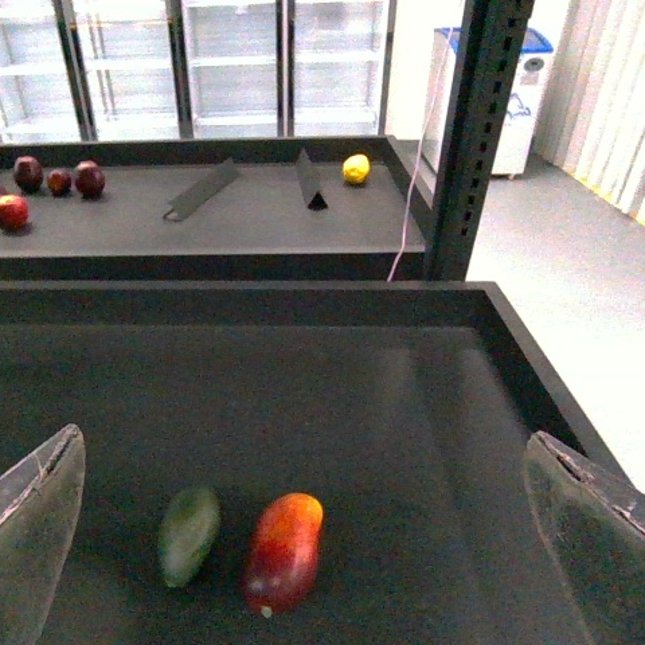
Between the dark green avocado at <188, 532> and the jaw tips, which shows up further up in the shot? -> The jaw tips are further up in the shot.
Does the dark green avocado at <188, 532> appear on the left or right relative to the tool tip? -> Left, judging by the image.
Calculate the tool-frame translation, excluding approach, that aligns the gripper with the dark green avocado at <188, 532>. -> It's 7.4 cm to the left and 34.0 cm down.
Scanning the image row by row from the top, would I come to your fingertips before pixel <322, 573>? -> Yes.
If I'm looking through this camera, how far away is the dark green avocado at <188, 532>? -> Its depth is about 49.2 cm.
